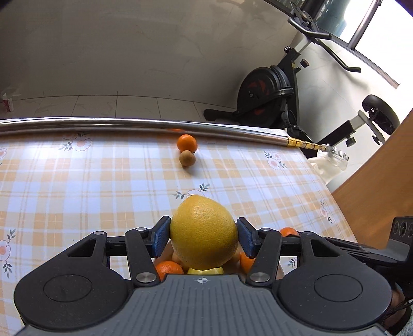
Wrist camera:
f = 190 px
Of the brown kiwi-like fruit at column 187, row 158 and the large yellow citrus fruit at column 204, row 232, the one nearer the lens is the large yellow citrus fruit.
The brown kiwi-like fruit at column 187, row 158 measures 28 millimeters across.
The z-distance from the camera to the exercise bike at column 266, row 93 is 1129 millimeters.
The distance from the camera to the long steel pole at column 129, row 123 is 338 millimeters.
From the viewpoint of this photo, the yellow checked floral cloth at column 90, row 186 is 256 millimeters away.
